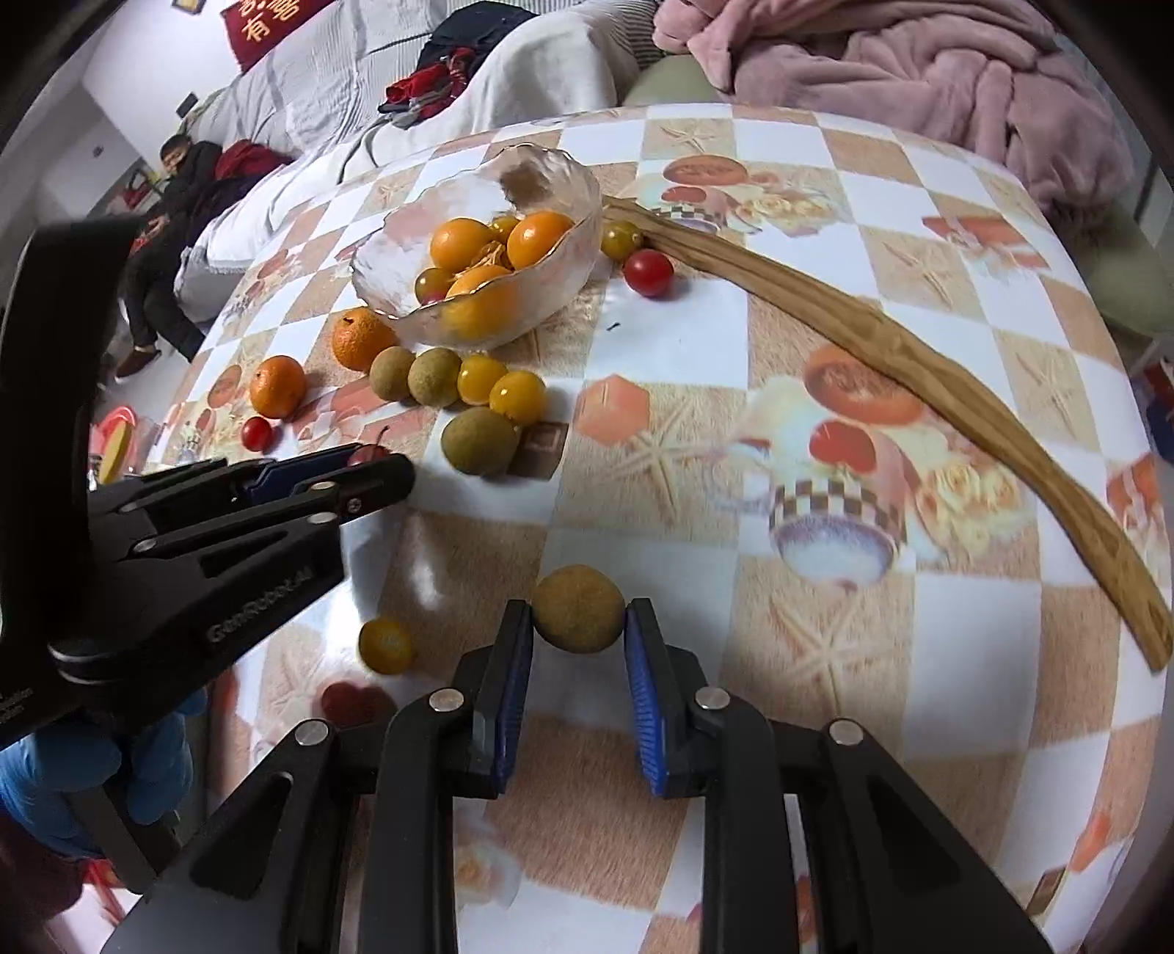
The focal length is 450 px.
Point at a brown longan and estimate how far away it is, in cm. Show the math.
Location: (578, 608)
Edge pixels: (532, 609), (624, 609)
Size in pixels = 624 − 532 = 92 px
Actual size ≈ 2.4 cm
Depth = focal length × actual size ÷ size in pixels = 450 × 2.4 ÷ 92 = 11.7 cm
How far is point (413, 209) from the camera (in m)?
0.201
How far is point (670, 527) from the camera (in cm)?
15.0
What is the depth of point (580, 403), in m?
0.177
